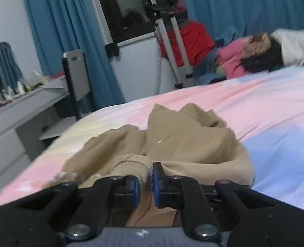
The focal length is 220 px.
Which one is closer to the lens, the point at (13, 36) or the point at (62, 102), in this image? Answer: the point at (13, 36)
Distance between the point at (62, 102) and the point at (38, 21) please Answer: around 0.87 meters
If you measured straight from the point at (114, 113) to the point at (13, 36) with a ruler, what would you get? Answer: around 1.63 meters
